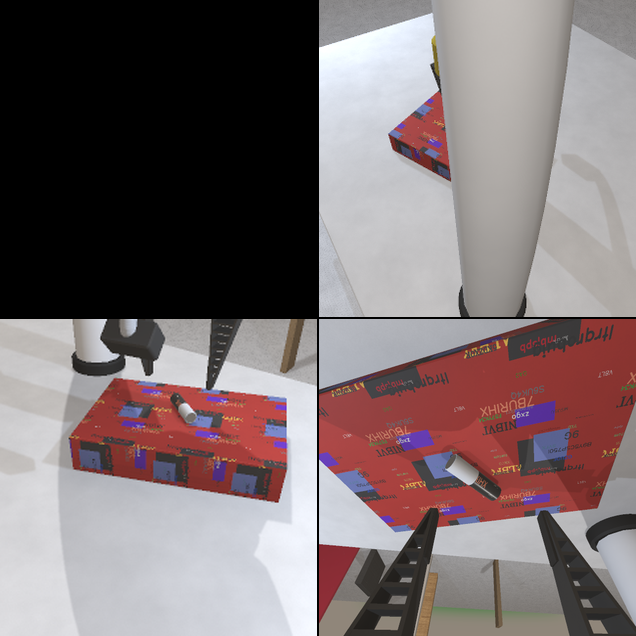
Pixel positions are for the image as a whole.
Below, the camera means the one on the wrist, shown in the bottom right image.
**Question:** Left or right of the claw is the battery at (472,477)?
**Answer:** Left

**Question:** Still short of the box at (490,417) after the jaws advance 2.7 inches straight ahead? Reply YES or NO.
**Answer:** NO

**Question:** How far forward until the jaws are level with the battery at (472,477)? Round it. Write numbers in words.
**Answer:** One inch

